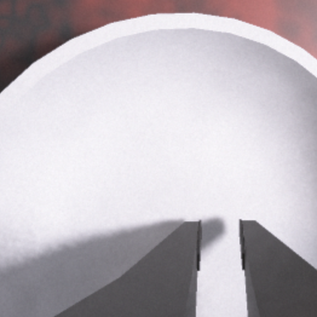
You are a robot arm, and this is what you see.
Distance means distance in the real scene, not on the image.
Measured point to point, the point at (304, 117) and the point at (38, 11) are 6.6 centimetres apart.
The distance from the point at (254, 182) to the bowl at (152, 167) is 2.5 centimetres.
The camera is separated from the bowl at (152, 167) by 11.8 centimetres.
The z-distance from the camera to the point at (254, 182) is 12.1 centimetres.
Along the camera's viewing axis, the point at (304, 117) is 11.2 centimetres out.
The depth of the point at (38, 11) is 11.5 centimetres.
